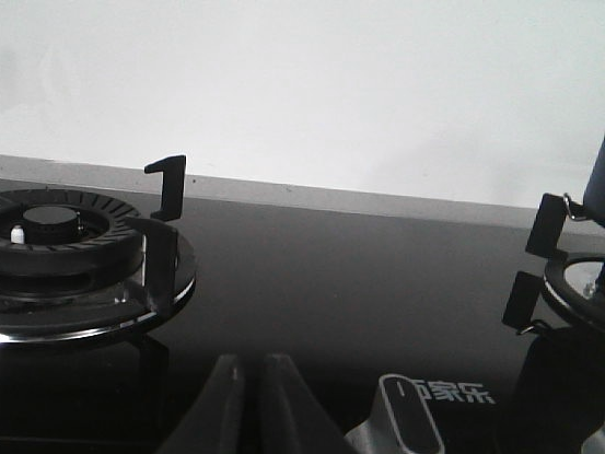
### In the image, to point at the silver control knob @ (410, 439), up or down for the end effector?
Down, in its own frame.

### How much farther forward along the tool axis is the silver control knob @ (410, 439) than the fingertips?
45 mm forward.

